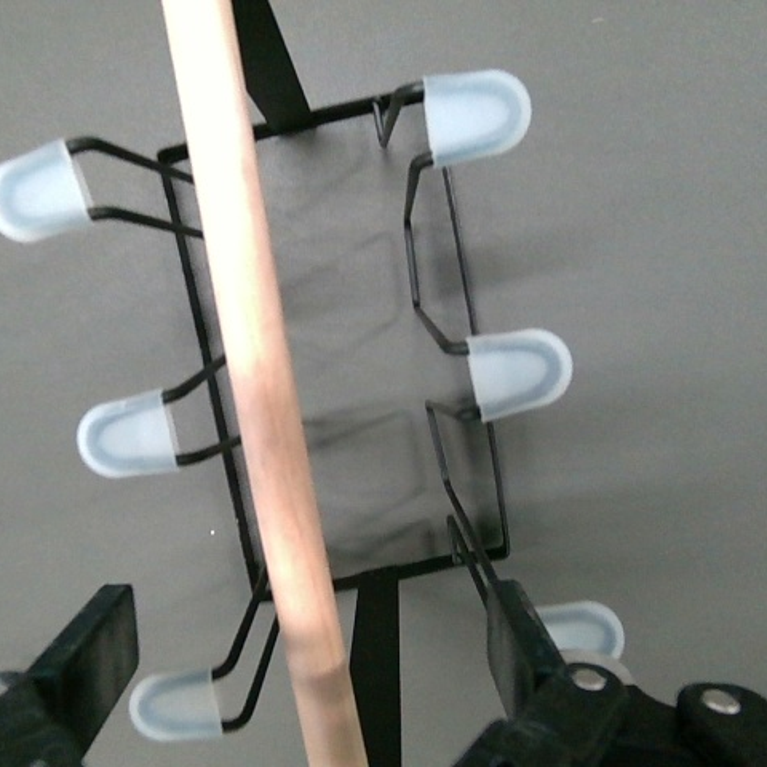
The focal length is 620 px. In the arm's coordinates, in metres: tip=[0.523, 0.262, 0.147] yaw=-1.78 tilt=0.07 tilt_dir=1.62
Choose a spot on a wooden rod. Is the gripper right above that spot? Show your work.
Wooden rod: pixel (200, 24)
Where the gripper would land: (314, 624)
Gap right in the image ~ -0.015 m
Gap up in the image ~ 0.137 m
Image right, in the arm's axes = (cos(yaw), sin(yaw)) = (cos(-1.78), sin(-1.78)) = (-0.208, -0.978)
Image up, in the arm's axes = (-sin(yaw), cos(yaw)) = (0.978, -0.208)
Move = gap right * image right + gap up * image up = -0.015 * (-0.208, -0.978) + 0.137 * (0.978, -0.208) = (0.137, -0.014) m
Goal = tip + move = (0.523, 0.262) + (0.137, -0.014) = (0.660, 0.248) m
Length of the move = sqrt(0.137**2 + (-0.014)**2) = 0.138 m
Lined up (within 0.02 m)? 0.138 >= 0.02, so no
